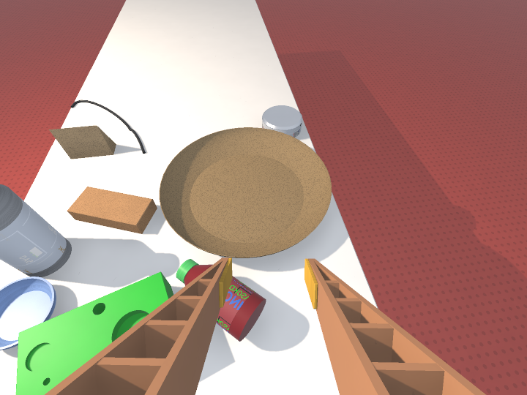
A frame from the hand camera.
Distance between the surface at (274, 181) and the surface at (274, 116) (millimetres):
158
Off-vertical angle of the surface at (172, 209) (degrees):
50
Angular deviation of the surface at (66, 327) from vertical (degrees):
90
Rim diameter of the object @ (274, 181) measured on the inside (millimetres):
278
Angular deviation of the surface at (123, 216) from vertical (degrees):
90
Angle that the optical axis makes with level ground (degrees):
51
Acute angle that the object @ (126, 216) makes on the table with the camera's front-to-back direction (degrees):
78
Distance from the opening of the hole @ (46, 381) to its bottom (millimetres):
5
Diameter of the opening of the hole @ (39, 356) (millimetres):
26
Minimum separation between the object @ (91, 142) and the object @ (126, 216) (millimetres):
105
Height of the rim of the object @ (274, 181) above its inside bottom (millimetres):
34
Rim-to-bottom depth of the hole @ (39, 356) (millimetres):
3
